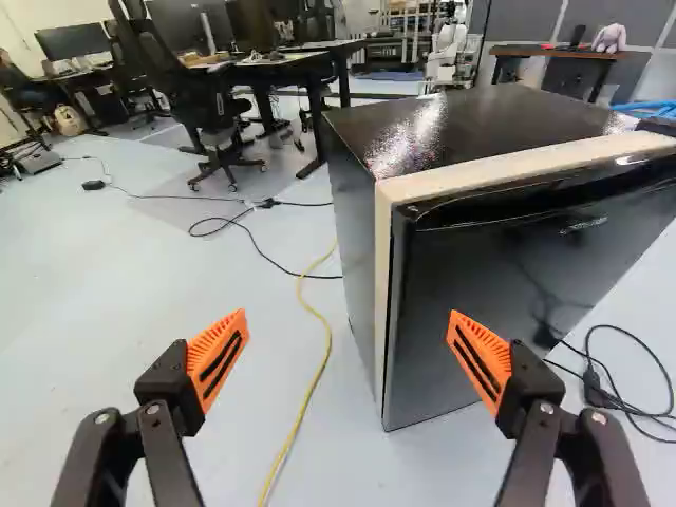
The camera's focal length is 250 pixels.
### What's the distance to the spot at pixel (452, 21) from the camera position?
Approx. 1999 millimeters.

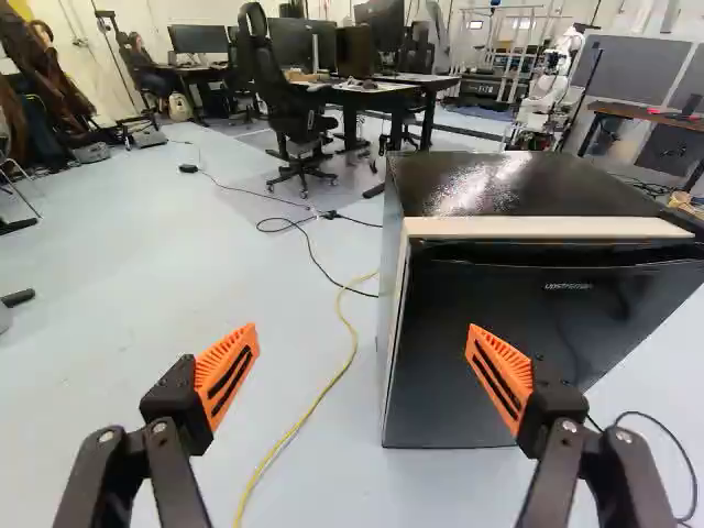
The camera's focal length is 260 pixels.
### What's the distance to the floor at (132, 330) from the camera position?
Approx. 1204 millimeters.

